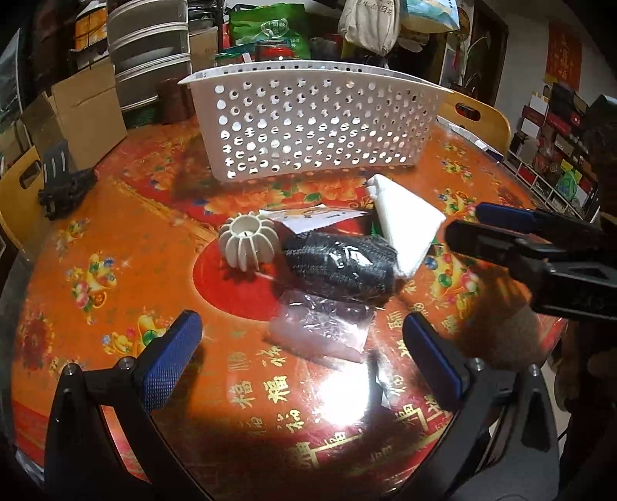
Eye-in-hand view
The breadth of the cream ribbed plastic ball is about 1.6 inches.
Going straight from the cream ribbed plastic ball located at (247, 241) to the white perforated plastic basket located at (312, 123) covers 5.1 inches.
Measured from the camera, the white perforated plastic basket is 8.0 inches away.
